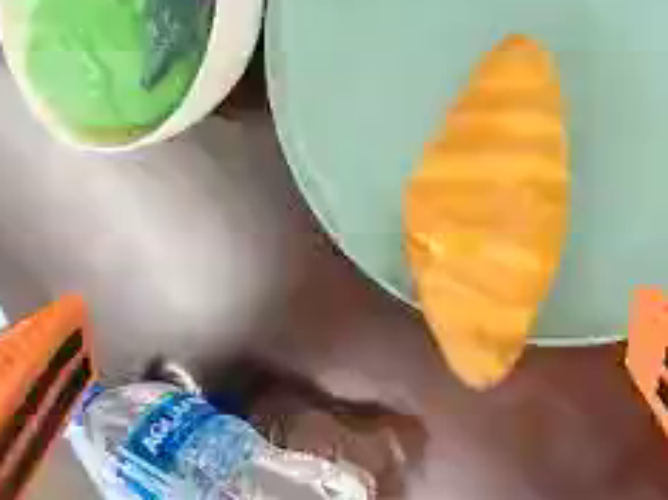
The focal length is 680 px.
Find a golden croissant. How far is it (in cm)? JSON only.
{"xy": [487, 186], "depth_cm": 26.0}
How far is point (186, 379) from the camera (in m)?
0.421
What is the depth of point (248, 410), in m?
0.398
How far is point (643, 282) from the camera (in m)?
0.272
